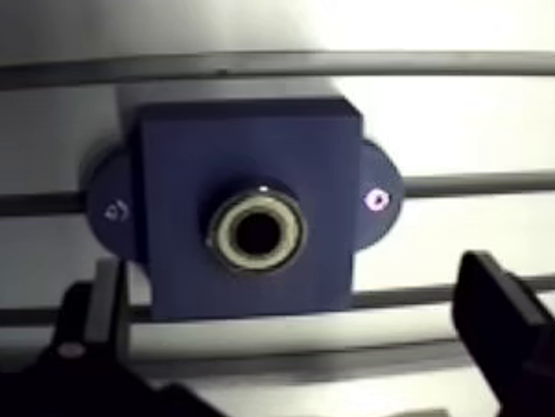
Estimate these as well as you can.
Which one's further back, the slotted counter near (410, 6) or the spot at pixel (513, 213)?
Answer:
the spot at pixel (513, 213)
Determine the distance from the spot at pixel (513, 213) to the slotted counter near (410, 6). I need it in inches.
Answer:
3.9in
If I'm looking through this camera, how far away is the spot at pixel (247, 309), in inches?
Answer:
10.2in
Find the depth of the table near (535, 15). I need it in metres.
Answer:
0.258m
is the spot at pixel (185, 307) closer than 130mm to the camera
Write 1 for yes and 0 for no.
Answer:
0
